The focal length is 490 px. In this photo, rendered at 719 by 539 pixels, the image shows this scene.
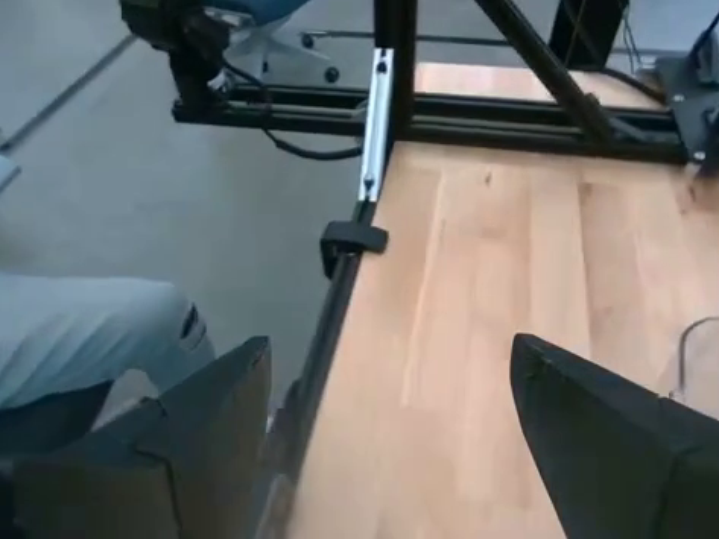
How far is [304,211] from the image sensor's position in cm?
166.8

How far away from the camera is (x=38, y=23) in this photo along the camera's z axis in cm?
278.7

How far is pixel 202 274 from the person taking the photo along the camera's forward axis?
150.4 cm

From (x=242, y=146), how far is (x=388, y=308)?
5.457 feet

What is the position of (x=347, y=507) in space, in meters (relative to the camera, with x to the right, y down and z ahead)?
(-0.008, 0.155, 0.319)

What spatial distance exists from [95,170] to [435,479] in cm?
194.1

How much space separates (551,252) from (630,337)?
0.101 meters

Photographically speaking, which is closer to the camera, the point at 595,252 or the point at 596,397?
the point at 596,397

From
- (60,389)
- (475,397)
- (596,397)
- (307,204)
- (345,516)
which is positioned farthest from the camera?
(307,204)

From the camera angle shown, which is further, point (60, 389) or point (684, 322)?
point (60, 389)

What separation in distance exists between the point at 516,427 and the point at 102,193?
1813mm

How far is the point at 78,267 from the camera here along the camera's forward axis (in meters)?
1.541

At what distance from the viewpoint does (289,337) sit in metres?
1.340

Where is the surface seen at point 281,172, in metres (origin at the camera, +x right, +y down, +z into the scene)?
(-0.286, -0.358, 1.809)

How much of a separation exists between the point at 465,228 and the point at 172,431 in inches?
17.36

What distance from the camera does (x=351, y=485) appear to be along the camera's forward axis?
32.8cm

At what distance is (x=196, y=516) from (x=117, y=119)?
237.3 cm

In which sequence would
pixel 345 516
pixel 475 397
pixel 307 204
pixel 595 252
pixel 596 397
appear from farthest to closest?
pixel 307 204 > pixel 595 252 > pixel 475 397 > pixel 345 516 > pixel 596 397

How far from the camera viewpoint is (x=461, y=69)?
68.7cm

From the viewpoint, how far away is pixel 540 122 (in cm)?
57.2

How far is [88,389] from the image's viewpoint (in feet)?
2.318

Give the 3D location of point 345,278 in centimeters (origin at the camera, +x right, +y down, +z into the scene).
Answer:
(-1.3, 0.8, 44.6)

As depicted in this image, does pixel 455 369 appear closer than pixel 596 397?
No
